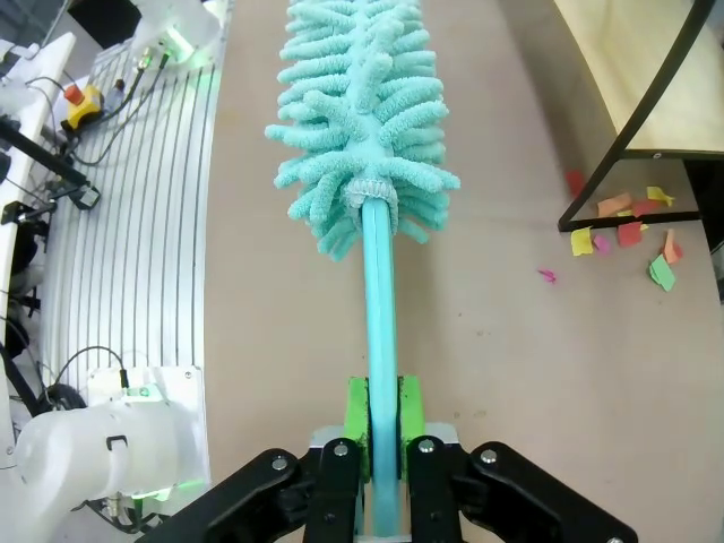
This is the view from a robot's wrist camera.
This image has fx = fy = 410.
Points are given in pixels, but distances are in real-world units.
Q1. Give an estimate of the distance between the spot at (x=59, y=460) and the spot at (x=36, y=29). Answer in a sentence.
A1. The real-world distance between the spot at (x=59, y=460) and the spot at (x=36, y=29) is approximately 3.332 m.

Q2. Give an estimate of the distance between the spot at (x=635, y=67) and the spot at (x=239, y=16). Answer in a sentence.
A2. The real-world distance between the spot at (x=635, y=67) and the spot at (x=239, y=16) is approximately 0.614 m.

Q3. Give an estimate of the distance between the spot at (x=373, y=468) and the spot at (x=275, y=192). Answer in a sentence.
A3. The real-world distance between the spot at (x=373, y=468) and the spot at (x=275, y=192) is approximately 0.402 m.

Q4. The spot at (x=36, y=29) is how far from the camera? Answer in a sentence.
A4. The distance between the lens and the spot at (x=36, y=29) is 1.957 m.

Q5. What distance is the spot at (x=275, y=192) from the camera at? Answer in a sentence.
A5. The range from the camera to the spot at (x=275, y=192) is 0.476 m.

